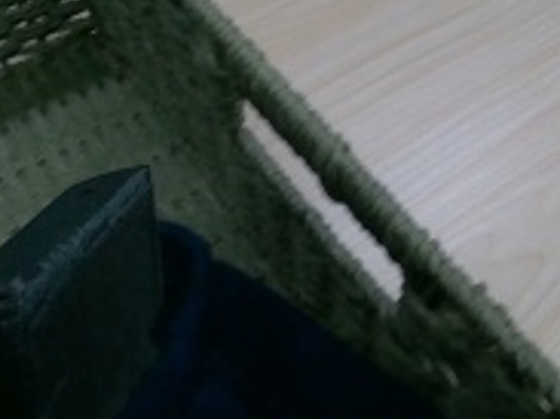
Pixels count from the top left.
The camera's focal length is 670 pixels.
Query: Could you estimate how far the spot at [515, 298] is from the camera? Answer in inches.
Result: about 10.6 in
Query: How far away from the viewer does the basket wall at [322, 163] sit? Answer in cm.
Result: about 16.5 cm
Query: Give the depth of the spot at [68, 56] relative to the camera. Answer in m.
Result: about 0.326 m
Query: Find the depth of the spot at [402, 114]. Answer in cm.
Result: about 32.3 cm
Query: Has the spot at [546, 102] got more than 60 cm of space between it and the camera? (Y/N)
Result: N
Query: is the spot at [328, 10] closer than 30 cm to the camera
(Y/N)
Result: N
